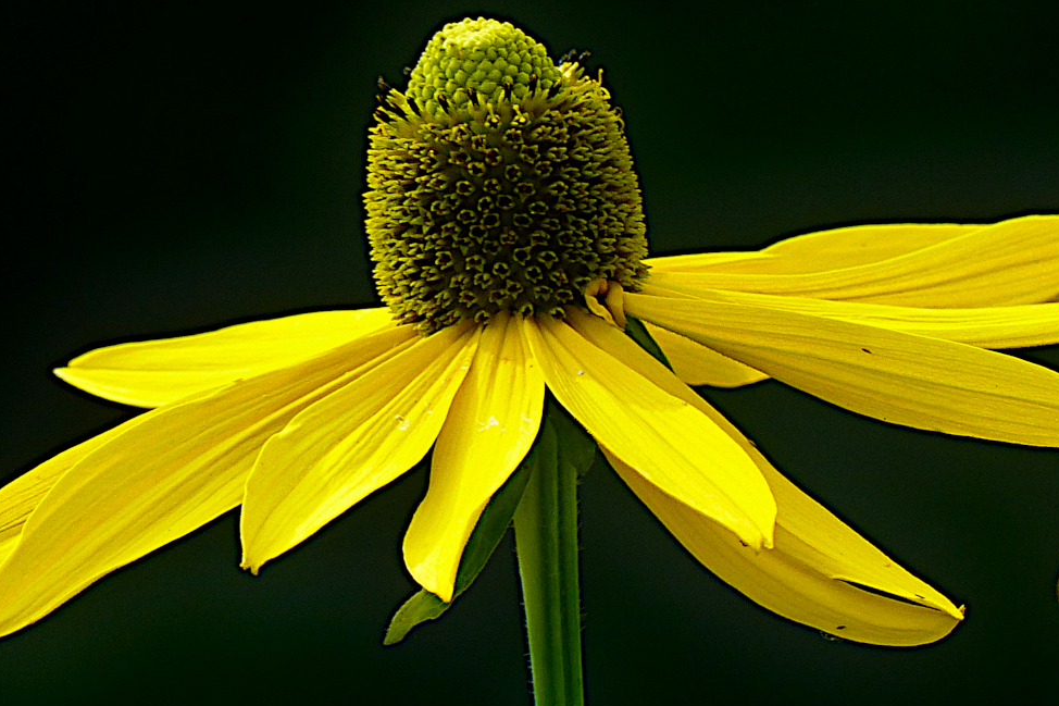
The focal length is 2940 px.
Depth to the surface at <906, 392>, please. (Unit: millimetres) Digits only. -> 186
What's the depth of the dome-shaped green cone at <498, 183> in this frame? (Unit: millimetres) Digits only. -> 198
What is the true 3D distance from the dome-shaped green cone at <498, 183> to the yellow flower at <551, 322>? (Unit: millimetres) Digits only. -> 10
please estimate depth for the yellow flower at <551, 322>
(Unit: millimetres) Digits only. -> 197
